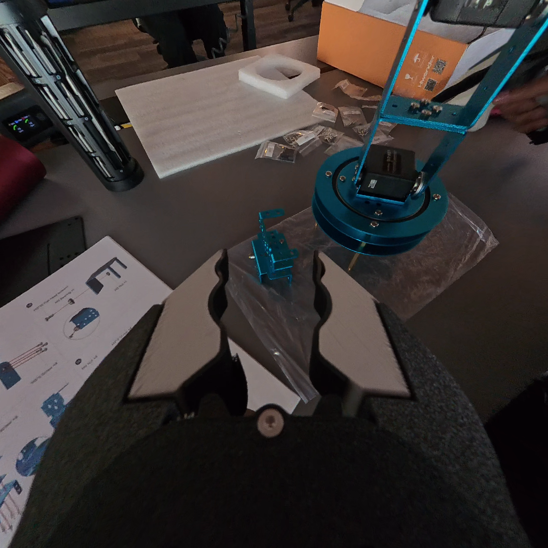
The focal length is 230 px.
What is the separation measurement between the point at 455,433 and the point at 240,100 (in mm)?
523

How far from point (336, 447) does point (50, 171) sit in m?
0.486

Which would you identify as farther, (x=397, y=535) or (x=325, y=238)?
(x=325, y=238)

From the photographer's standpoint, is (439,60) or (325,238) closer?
(325,238)

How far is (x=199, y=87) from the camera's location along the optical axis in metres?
0.445

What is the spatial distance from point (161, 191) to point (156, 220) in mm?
53

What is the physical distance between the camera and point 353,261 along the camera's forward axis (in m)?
0.243

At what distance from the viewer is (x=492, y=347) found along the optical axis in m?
0.220

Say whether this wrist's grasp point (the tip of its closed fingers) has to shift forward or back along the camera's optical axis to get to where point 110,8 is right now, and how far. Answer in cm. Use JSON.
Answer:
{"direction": "forward", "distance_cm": 64.0}

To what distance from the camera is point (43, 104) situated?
229 mm

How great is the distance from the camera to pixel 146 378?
6.4cm

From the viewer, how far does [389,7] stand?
49.5 cm

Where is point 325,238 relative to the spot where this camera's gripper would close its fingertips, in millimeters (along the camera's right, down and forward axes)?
(63, -29, 128)

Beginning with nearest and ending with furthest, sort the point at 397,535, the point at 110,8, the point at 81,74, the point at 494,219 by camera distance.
1. the point at 397,535
2. the point at 81,74
3. the point at 494,219
4. the point at 110,8

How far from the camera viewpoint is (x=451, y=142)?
0.159 m

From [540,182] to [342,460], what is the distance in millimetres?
487

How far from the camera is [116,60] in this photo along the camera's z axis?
222.5cm

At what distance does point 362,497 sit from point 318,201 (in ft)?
0.694

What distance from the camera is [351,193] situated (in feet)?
0.696

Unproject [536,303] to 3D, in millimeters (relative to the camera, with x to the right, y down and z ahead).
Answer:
(275, 31, 241)

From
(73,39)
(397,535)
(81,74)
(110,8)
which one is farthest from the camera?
(73,39)

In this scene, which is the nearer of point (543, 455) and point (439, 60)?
point (543, 455)

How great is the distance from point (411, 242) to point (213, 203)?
0.238 m

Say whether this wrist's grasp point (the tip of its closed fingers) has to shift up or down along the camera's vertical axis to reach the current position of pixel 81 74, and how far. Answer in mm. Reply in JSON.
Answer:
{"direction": "up", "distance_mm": 186}

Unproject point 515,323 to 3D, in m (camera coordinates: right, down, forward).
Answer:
(0.243, 0.050, 0.231)

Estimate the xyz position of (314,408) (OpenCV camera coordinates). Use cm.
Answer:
(3.5, 11.4, 19.6)

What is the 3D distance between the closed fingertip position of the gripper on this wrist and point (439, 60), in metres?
0.467
